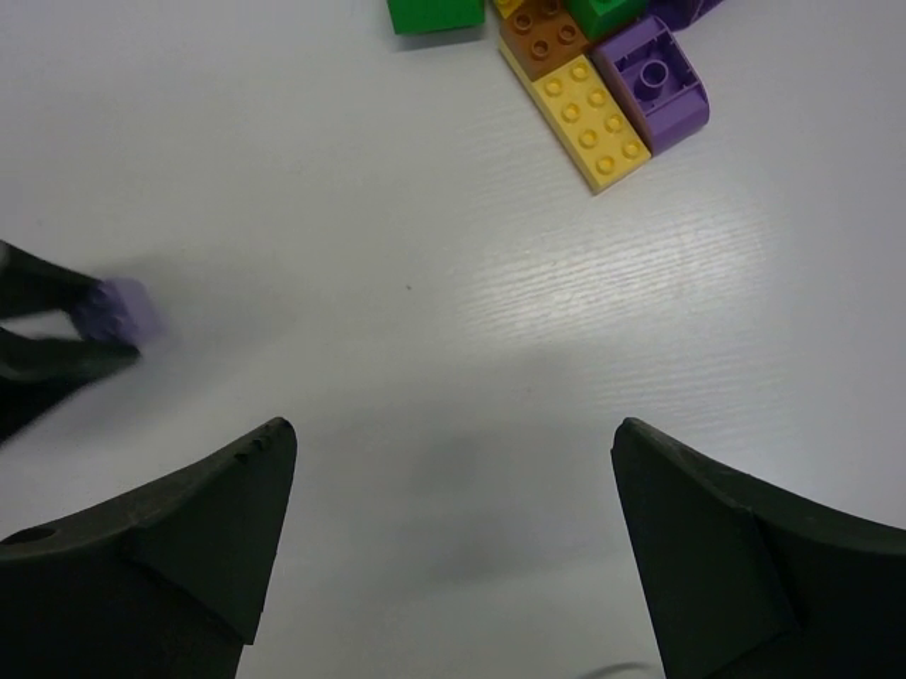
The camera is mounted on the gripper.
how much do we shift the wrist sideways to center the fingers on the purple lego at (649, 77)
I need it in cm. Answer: 9.7 cm to the right
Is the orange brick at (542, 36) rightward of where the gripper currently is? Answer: yes
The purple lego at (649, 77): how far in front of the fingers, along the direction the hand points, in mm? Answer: 197 mm
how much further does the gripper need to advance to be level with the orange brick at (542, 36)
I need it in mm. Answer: 211 mm
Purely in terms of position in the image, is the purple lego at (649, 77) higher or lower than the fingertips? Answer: higher
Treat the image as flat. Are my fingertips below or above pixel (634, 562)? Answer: above
